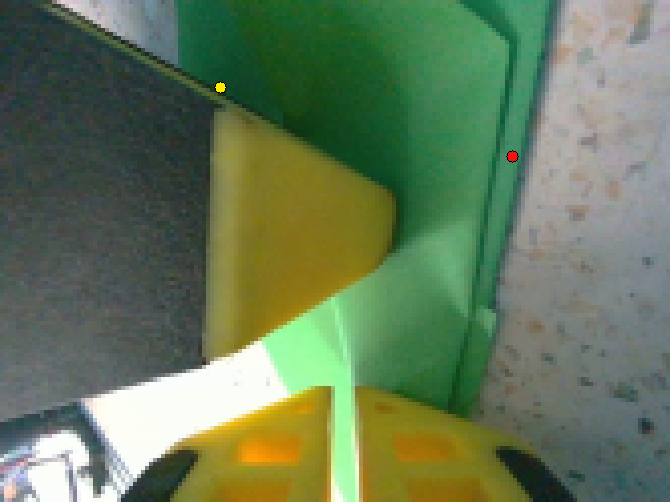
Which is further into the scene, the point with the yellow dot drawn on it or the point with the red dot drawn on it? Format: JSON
{"result": "point with the yellow dot drawn on it"}
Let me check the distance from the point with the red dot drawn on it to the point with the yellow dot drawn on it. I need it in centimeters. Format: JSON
{"result_cm": 7.7}
